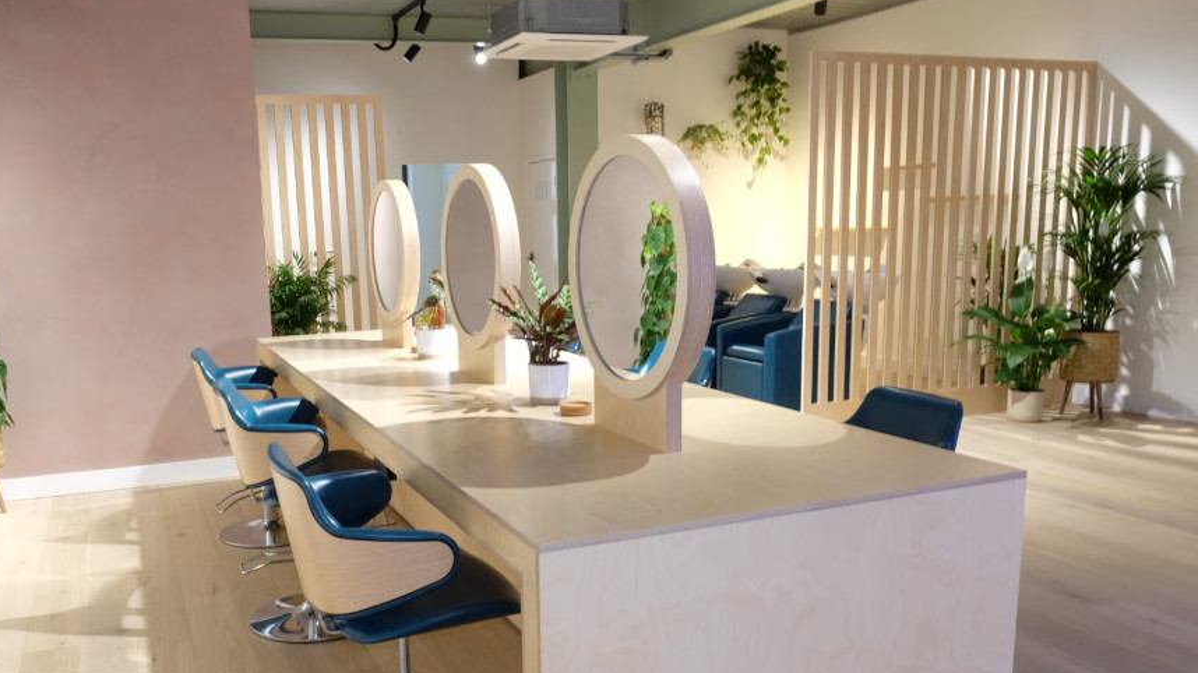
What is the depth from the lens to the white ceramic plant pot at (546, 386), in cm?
323.8
